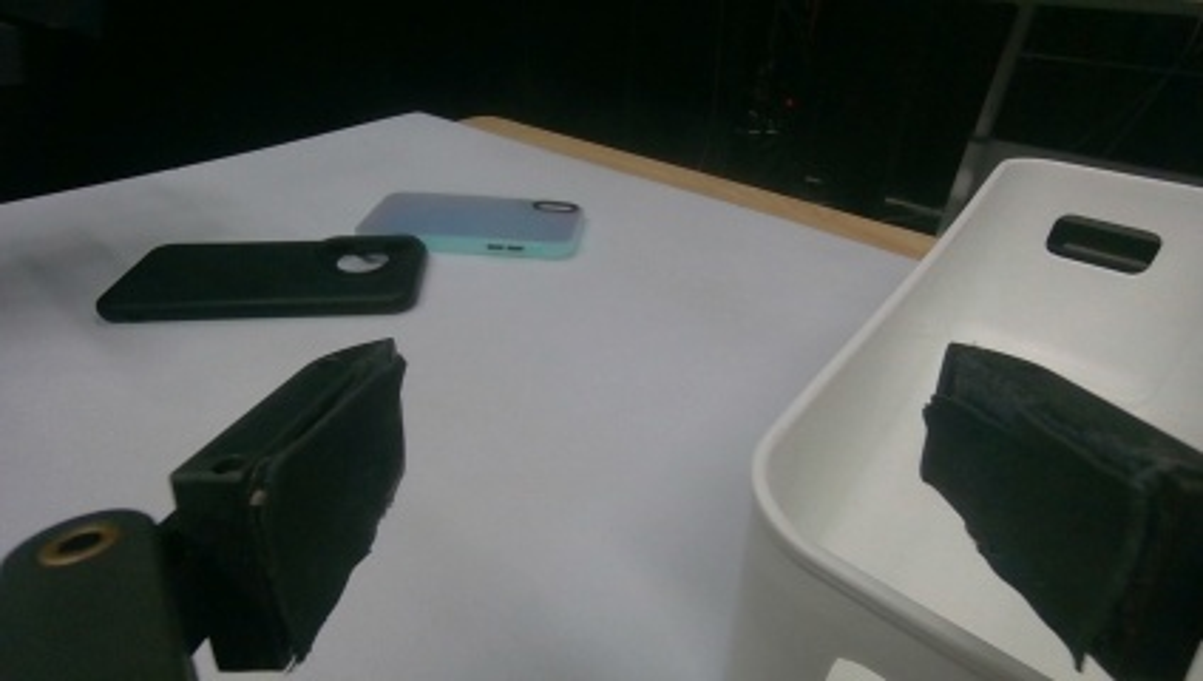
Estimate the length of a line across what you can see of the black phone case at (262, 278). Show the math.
True span: about 16.6 cm
Edge pixels: (113, 284), (420, 272)
Span in the image = sqrt((420 - 113)^2 + (284 - 272)^2) = 307 px
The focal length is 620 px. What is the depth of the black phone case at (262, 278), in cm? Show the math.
Depth = focal length * true span / span in the image = 620 * 16.6 / 307 = 33.5 cm
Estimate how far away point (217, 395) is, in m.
0.279
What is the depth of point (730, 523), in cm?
22.6
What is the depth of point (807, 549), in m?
0.104
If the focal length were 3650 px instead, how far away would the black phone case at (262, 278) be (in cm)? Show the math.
Depth = focal length * true span / span in the image = 3650 * 16.6 / 307 = 197.4 cm
